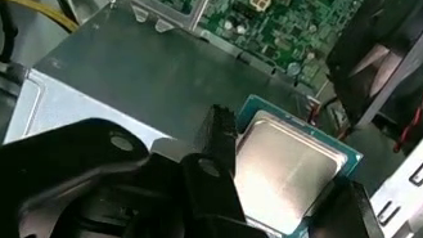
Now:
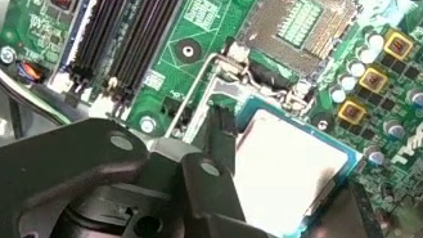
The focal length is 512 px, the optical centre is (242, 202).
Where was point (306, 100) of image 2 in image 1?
out of view
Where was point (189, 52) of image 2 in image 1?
out of view
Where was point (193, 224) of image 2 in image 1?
on the gripper
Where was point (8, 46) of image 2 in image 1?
out of view
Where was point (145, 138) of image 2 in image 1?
out of view
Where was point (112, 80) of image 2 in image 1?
out of view
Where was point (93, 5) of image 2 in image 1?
out of view
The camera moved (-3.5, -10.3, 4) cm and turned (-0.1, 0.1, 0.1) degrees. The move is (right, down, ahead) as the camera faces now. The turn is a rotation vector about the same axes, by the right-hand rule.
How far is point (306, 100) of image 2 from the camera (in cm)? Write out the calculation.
In image 1: out of view, so can't triangulate
Estimated depth ~ 24.7 cm
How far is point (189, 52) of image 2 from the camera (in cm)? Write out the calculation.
In image 1: out of view, so can't triangulate
Estimated depth ~ 23.6 cm
